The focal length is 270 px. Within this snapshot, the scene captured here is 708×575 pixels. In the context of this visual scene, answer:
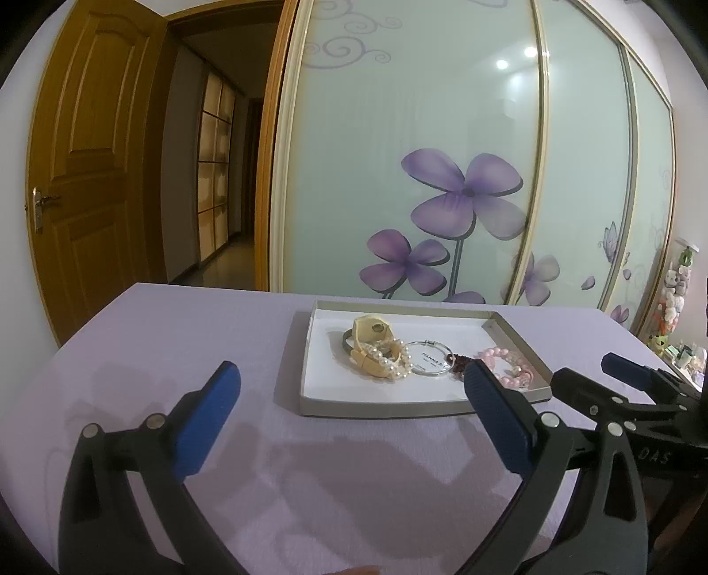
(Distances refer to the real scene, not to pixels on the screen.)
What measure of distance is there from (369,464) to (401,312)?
9.66 inches

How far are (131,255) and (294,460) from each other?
1.561 metres

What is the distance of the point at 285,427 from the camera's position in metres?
0.212

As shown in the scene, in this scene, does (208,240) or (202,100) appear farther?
(208,240)

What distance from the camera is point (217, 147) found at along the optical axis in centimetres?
241.6

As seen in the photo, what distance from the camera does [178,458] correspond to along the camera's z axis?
0.177 ft

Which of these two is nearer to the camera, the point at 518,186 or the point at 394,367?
the point at 394,367

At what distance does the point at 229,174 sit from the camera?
3008 mm

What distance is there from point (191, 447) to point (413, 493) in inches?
6.83

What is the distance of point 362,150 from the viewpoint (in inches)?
26.05

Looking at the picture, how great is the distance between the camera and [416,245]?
78.7 centimetres

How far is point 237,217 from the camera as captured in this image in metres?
3.338

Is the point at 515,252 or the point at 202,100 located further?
the point at 202,100

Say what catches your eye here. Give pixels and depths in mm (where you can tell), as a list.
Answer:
- purple-covered table (177, 336): 301 mm
- pearl bracelet (394, 358)
- shallow grey-rimmed white tray (310, 398): 215 mm
- wooden door (89, 177)
- dark red bead bracelet (456, 361)
- pink bead bracelet (505, 365)

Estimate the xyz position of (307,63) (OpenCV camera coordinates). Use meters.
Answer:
(-0.124, -0.608, 0.541)

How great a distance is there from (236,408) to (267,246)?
56.8 centimetres

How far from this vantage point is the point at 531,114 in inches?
24.38

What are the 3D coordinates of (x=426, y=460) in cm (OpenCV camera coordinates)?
(6.2, 14.5, 19.0)
